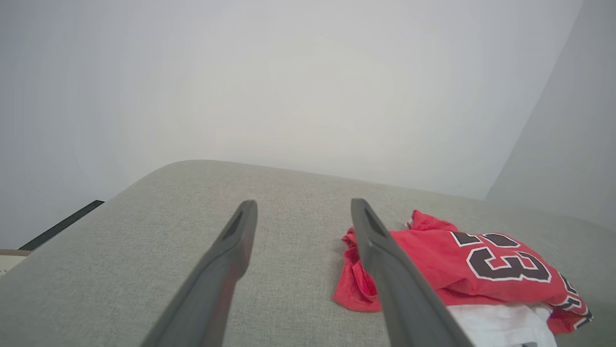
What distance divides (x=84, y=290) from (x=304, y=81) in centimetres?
59.1

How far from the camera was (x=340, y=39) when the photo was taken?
59.4cm

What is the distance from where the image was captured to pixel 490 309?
0.740 feet

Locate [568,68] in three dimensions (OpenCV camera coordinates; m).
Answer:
(0.687, -0.258, 0.584)

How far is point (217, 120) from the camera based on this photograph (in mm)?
712

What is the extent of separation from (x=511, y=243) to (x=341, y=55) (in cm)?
52.9

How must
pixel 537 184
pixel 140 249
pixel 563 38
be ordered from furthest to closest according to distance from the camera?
1. pixel 537 184
2. pixel 563 38
3. pixel 140 249

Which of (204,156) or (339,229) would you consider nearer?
(339,229)

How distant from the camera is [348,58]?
0.612 meters

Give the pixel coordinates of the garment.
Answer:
(433, 250)

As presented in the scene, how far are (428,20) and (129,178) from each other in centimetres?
103.9

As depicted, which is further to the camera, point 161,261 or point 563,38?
point 563,38

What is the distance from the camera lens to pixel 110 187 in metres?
0.854

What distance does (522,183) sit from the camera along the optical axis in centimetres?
72.1

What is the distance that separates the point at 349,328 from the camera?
0.723ft

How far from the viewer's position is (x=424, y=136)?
0.682 metres

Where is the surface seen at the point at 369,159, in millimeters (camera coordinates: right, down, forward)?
(190, -20, 726)

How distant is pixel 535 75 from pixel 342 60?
510 mm
